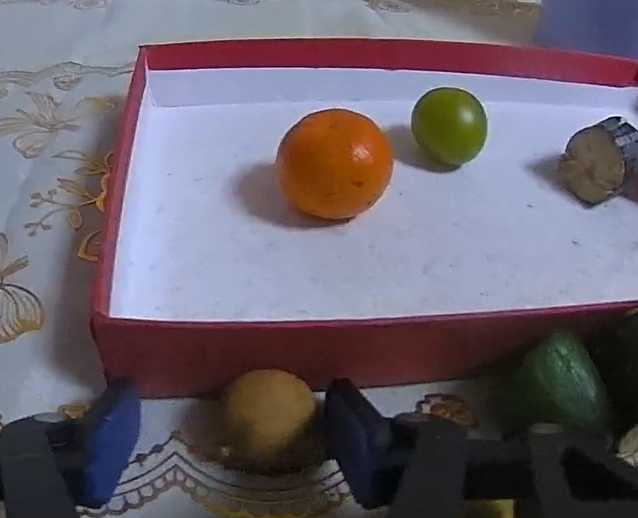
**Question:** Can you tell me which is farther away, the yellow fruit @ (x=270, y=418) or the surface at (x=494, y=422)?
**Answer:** The surface at (x=494, y=422)

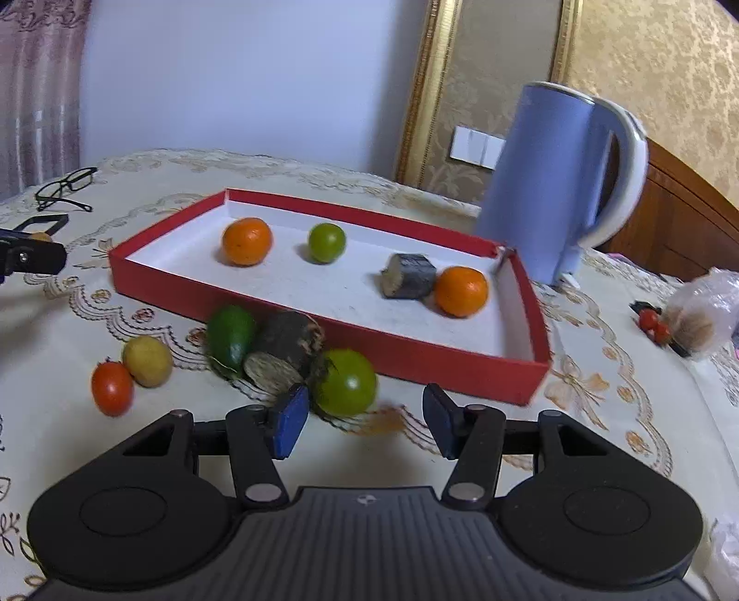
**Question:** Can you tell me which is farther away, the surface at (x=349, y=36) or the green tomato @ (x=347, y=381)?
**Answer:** The surface at (x=349, y=36)

